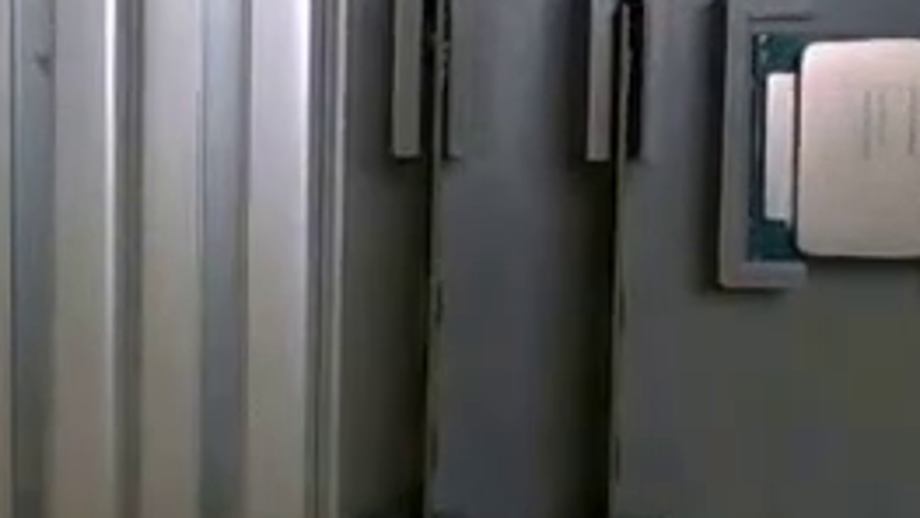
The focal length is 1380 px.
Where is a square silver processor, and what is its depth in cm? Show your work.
Pixel: (893, 113)
Endpoints: (897, 40), (897, 257)
Span in the image = 257 - 40 = 217 px
Actual span ~ 4.2 cm
Distance from the camera = focal length * actual span / span in the image = 1380 * 4.2 / 217 = 26.7 cm
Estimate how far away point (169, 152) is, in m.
0.285
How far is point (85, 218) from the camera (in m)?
0.285
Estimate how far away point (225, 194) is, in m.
0.286
